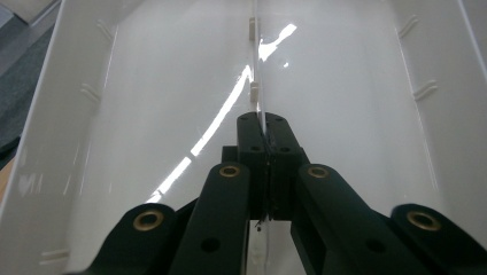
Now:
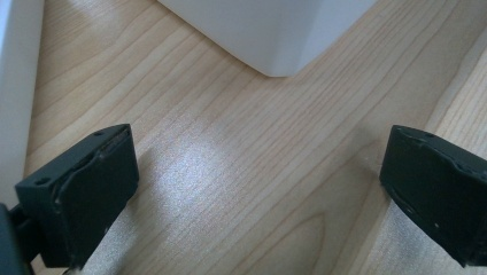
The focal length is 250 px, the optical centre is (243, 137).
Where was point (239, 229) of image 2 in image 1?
out of view
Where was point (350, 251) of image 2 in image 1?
out of view
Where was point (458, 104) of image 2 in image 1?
out of view
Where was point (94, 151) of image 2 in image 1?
on the gripper
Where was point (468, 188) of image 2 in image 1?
on the gripper
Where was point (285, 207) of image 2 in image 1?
out of view
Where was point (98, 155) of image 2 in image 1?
on the gripper
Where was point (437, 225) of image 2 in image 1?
on the gripper
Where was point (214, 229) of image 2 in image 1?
out of view
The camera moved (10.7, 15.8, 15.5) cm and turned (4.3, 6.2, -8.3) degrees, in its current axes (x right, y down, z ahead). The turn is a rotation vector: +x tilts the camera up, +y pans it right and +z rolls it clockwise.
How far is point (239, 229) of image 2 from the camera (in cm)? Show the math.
Same point in image 1: out of view, so can't triangulate
Depth ≈ 9.1 cm
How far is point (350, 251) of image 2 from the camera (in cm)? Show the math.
Same point in image 1: out of view, so can't triangulate
Depth ≈ 8.8 cm
